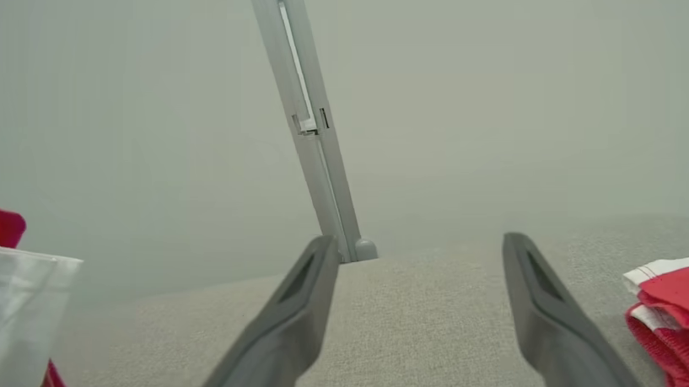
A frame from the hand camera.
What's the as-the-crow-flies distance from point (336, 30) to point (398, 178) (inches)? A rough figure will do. The distance is about 10 in.
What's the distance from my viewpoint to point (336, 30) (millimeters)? Somewhere near 679 mm.
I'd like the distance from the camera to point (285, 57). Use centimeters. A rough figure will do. 70 cm.
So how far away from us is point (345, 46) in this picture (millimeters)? Looks like 686 mm.
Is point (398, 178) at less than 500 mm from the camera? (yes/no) No
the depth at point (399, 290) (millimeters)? I'd say 409 mm.
